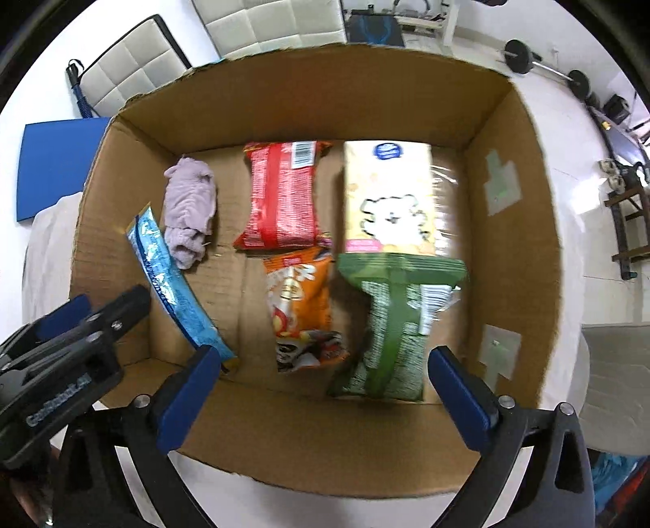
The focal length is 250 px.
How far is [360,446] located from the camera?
0.387 feet

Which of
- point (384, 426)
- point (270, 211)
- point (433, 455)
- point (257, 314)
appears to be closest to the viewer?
point (433, 455)

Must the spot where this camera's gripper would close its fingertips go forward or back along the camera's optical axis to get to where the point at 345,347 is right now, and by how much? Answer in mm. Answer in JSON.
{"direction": "forward", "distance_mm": 54}

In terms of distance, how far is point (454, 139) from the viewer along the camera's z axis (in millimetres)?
165

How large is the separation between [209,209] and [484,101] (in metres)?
0.22

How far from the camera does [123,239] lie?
171mm

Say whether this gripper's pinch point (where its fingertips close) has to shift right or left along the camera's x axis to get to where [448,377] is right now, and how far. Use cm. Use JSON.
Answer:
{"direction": "right", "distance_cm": 4.9}

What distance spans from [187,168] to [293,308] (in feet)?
0.48

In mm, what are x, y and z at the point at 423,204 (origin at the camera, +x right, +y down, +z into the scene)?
(60, -43, 140)

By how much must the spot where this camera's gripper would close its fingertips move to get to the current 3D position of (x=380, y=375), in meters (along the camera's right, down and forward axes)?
(0.031, 0.022, 0.006)

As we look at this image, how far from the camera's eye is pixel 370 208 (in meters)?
0.14

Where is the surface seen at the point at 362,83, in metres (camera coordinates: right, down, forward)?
(0.024, -0.125, 0.127)

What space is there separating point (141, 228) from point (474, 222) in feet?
0.88

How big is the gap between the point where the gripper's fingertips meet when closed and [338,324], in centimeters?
5.8

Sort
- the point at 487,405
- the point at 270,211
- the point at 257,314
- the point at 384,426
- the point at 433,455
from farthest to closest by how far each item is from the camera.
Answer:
the point at 257,314, the point at 270,211, the point at 384,426, the point at 433,455, the point at 487,405

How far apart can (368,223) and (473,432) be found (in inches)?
4.74

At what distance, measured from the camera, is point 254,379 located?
190 millimetres

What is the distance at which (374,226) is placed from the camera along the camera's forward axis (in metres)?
0.14

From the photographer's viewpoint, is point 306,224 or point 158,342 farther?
point 158,342

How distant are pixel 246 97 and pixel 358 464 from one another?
243 millimetres

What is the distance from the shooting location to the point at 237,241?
181mm

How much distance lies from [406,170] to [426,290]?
0.07m

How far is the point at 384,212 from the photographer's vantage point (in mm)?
141

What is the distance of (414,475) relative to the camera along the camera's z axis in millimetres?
88

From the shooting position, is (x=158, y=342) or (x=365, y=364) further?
(x=158, y=342)

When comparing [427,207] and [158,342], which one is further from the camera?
[158,342]

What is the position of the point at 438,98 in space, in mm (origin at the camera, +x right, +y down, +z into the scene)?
(78, -121, 125)
